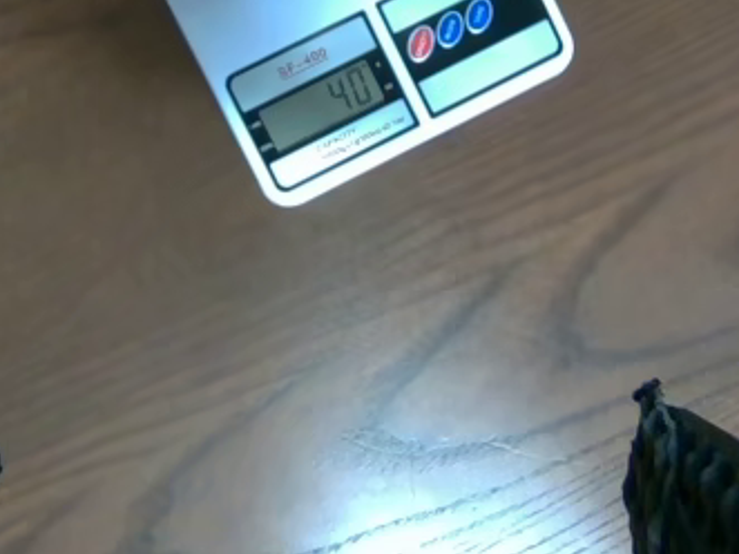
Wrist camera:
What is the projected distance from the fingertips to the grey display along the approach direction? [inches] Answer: 9
